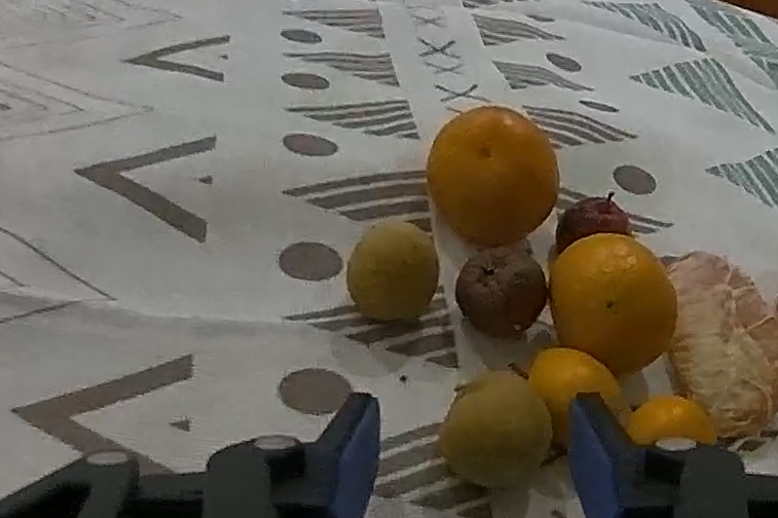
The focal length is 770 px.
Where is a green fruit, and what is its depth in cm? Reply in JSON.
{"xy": [391, 263], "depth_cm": 20.2}
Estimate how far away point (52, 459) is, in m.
0.15
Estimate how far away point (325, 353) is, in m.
0.20
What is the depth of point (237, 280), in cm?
20.9
